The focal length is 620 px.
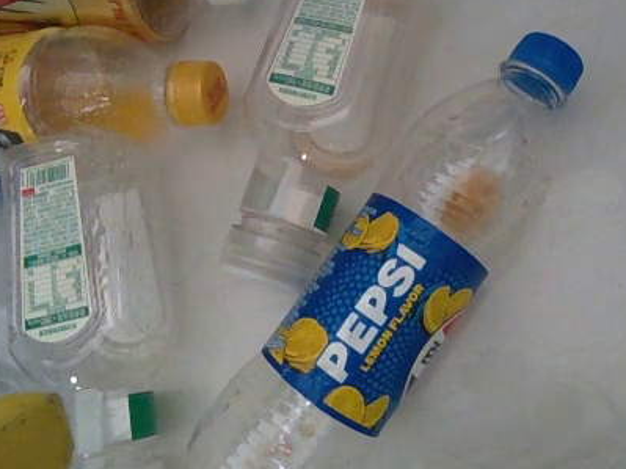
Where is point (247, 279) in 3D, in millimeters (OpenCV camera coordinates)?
(-31, 21, 298)

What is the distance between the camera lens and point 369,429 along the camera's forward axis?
0.226 metres

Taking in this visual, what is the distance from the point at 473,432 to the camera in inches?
10.11

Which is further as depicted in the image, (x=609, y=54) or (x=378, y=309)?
(x=609, y=54)

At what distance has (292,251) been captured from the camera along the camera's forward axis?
0.256 metres

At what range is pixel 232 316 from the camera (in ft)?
0.973

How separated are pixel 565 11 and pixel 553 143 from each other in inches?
2.67

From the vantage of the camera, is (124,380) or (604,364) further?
(124,380)

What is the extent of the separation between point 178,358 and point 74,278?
2.63 inches

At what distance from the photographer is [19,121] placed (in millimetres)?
291

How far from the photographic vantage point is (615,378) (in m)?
0.245

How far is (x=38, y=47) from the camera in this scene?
28.8cm

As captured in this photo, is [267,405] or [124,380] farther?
[124,380]

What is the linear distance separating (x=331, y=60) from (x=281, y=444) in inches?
5.83

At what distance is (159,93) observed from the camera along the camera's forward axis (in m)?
0.282

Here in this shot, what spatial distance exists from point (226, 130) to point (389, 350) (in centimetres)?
15.4

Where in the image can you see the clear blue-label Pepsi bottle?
(382, 316)

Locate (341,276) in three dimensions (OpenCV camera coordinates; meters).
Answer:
(0.011, 0.015, 0.229)
